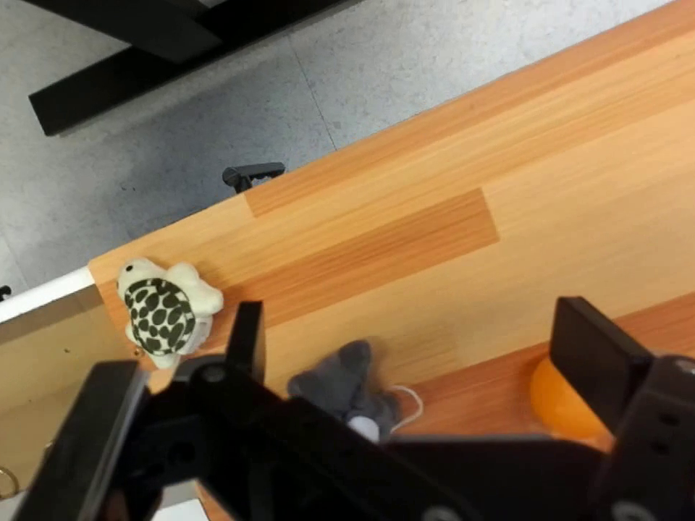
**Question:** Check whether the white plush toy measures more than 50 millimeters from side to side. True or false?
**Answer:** True

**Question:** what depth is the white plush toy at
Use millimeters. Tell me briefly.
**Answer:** Somewhere near 285 millimeters.

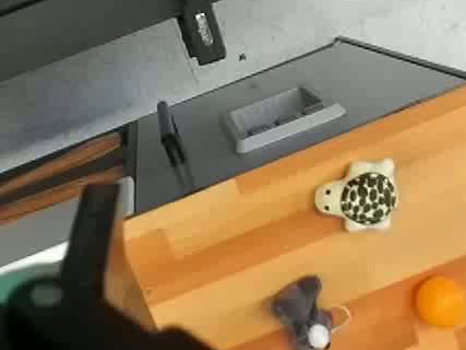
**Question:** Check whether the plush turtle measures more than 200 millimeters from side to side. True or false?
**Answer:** False

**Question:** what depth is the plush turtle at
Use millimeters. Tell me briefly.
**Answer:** Somewhere near 659 millimeters.

